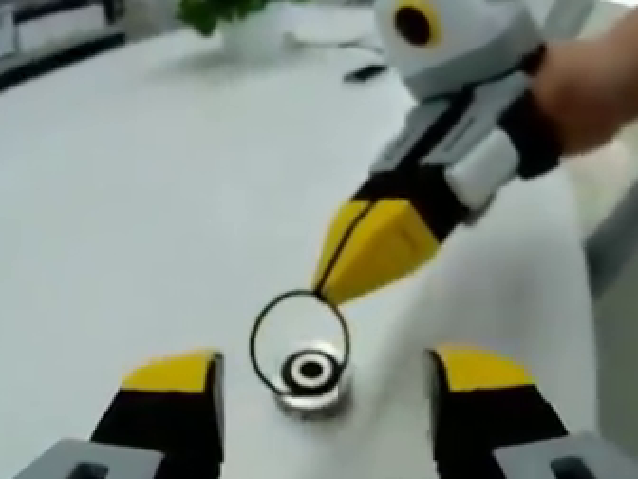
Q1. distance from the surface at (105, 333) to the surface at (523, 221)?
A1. about 335 millimetres

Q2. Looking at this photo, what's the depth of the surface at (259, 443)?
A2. about 184 millimetres

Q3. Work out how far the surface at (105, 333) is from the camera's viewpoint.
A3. about 234 millimetres

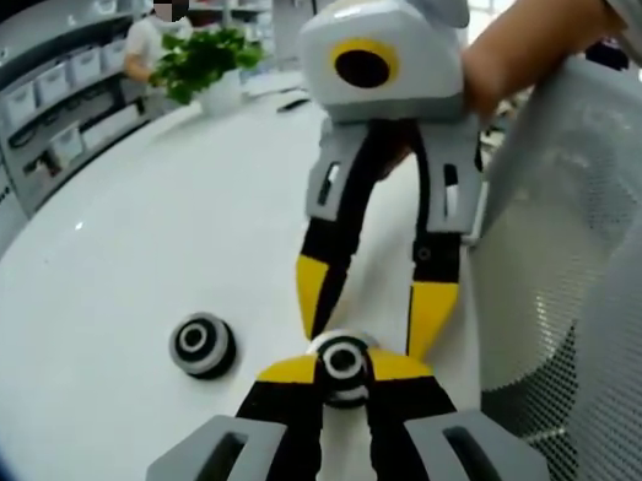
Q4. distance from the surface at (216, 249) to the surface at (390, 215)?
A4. about 160 millimetres

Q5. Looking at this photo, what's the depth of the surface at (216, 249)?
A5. about 222 millimetres

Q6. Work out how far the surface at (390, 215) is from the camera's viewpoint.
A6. about 229 millimetres

